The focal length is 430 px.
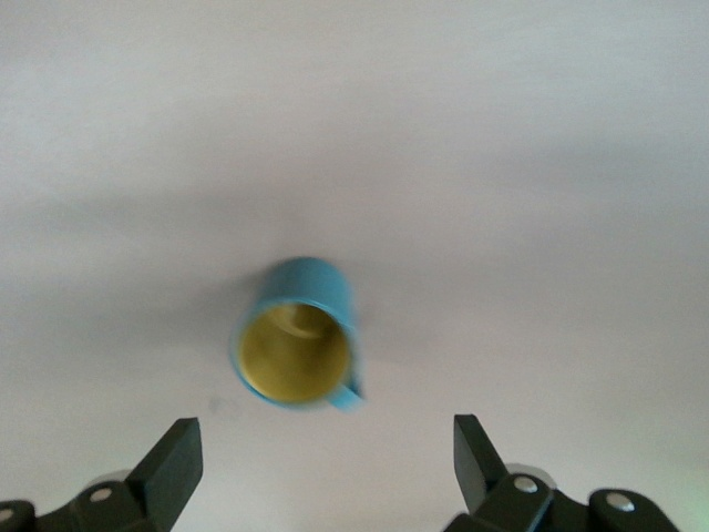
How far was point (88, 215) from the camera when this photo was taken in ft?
1.154

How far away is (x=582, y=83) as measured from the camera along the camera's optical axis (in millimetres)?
322

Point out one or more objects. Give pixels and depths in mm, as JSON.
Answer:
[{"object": "upright cup", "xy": [297, 335], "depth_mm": 371}]

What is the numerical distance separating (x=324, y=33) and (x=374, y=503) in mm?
452

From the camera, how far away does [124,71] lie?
31.6 cm

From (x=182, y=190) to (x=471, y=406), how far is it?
1.080 ft

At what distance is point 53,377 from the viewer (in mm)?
404

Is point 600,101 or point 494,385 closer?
point 600,101

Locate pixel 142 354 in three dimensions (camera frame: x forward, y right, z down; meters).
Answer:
(0.396, -0.200, 0.080)

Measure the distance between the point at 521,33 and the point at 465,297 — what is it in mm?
210

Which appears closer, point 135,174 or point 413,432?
point 135,174

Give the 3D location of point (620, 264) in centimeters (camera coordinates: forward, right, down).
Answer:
(37.1, 23.0, -0.3)

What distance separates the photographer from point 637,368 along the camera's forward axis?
15.94 inches

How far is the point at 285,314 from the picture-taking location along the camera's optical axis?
0.373 m

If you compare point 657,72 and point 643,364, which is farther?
point 643,364

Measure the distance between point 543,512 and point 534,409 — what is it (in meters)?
0.361

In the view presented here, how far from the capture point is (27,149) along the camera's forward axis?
33.4cm

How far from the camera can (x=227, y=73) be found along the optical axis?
31.7 centimetres
